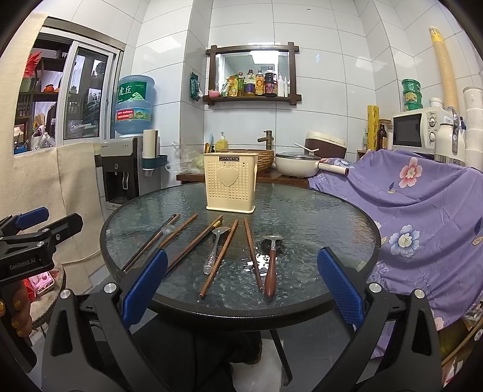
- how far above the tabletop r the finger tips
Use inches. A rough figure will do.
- 4 inches
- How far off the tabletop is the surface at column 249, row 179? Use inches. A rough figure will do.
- 4 inches
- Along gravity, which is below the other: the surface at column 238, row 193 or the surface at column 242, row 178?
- the surface at column 238, row 193
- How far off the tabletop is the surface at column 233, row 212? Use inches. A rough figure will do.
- 0 inches
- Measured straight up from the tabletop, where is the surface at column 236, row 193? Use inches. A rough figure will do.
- 2 inches
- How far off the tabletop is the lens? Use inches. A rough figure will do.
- 7 inches
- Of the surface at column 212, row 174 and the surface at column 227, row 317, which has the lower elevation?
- the surface at column 227, row 317
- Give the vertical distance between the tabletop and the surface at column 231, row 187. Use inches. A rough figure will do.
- 3 inches
